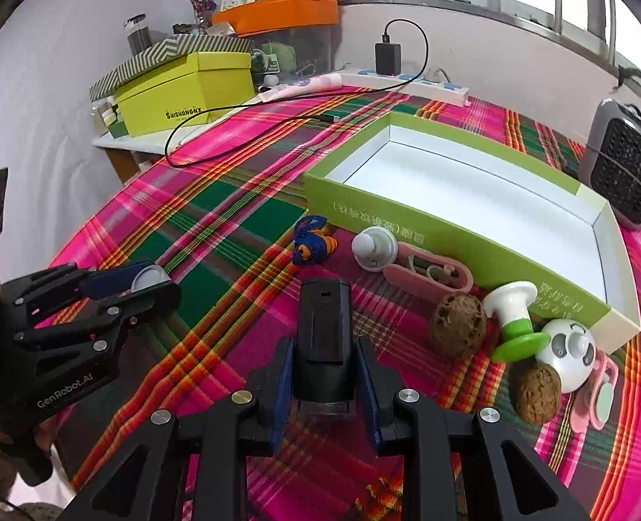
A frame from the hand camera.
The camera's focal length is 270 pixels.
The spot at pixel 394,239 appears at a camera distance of 15 centimetres.
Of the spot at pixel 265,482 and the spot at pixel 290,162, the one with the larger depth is the spot at pixel 290,162.
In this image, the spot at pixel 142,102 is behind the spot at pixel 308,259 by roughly 22 centimetres.
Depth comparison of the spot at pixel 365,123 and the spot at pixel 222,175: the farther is the spot at pixel 365,123.
